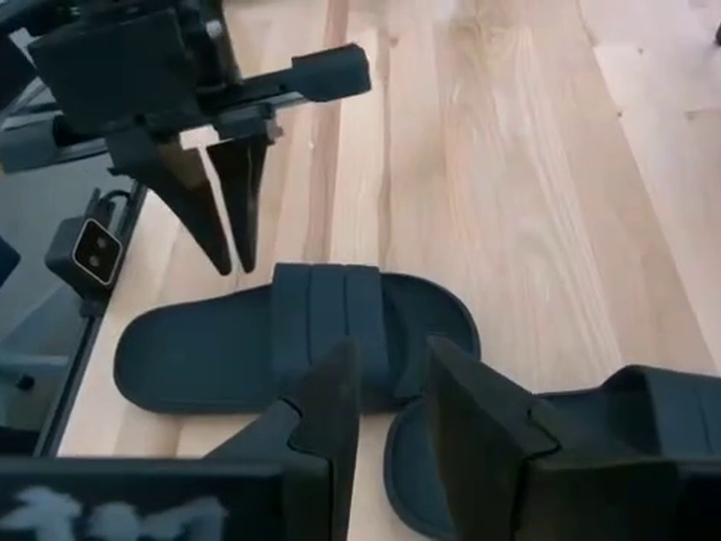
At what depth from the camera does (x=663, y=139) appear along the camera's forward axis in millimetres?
383

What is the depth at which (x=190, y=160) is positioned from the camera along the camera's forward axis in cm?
25.2

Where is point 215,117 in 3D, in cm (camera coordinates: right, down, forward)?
(-6.7, -7.1, 22.3)

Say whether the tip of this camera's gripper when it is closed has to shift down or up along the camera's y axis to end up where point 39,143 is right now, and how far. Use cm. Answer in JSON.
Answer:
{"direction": "up", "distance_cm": 7.9}

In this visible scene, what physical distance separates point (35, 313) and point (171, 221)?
111.0 cm

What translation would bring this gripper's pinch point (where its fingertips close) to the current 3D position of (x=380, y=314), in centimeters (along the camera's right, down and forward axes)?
(0.5, 0.6, 17.5)

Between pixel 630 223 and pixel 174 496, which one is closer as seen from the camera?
pixel 174 496

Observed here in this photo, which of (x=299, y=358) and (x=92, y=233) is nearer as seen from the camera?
(x=299, y=358)

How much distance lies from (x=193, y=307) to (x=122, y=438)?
0.100 metres

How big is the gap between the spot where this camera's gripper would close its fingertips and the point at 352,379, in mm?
25

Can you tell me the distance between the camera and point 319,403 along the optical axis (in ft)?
0.237

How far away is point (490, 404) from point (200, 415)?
28.8 centimetres

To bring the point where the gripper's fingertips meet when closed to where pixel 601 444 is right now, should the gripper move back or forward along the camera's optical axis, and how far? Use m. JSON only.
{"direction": "back", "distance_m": 0.047}

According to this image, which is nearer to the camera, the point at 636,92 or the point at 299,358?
the point at 299,358

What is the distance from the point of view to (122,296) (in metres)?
0.388

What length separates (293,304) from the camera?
286 millimetres

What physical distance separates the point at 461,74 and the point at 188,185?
0.326 metres

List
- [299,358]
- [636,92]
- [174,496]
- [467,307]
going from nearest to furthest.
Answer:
1. [174,496]
2. [299,358]
3. [467,307]
4. [636,92]

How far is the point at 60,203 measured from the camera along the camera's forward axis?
1.543m

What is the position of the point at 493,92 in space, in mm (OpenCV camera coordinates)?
(120, -162, 448)

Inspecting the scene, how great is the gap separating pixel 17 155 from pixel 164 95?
100 millimetres

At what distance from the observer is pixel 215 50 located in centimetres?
21.6

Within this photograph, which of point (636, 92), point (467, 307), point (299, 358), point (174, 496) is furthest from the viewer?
point (636, 92)

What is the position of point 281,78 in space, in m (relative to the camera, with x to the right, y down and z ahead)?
(-0.035, -0.085, 0.215)

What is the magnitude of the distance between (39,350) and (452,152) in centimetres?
121.6

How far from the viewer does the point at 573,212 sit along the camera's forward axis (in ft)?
1.176

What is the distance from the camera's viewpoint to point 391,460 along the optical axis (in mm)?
260
